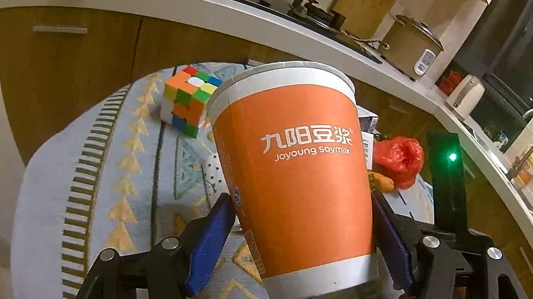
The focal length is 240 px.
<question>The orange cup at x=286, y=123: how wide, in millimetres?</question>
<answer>Roughly 63 mm.</answer>
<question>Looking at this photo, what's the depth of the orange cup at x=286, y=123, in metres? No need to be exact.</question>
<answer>I'd say 0.10 m.</answer>
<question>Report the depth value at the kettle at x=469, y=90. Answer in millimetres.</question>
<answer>Estimated at 1005 mm.</answer>
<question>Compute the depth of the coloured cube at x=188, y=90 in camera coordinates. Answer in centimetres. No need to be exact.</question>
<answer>I'd say 23 cm.</answer>
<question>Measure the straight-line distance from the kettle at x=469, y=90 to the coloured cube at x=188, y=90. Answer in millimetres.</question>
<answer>Looks like 1288 mm.</answer>
